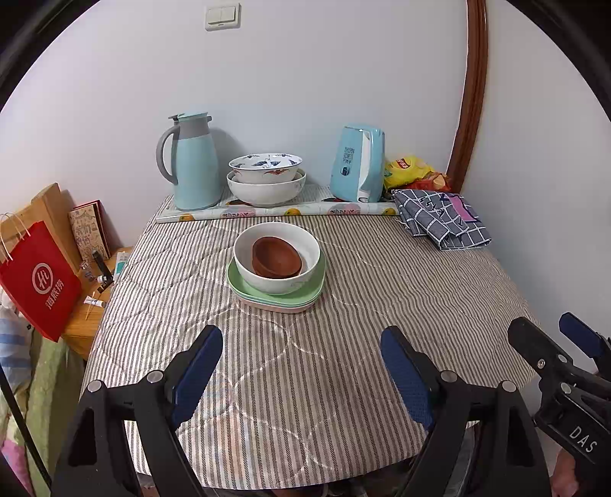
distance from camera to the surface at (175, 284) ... 36.2 cm.
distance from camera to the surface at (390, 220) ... 55.6 cm.
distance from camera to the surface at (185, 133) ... 41.8 cm.
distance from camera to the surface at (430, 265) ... 43.7 cm.
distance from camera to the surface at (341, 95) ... 52.5 cm.
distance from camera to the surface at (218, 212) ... 49.9 cm.
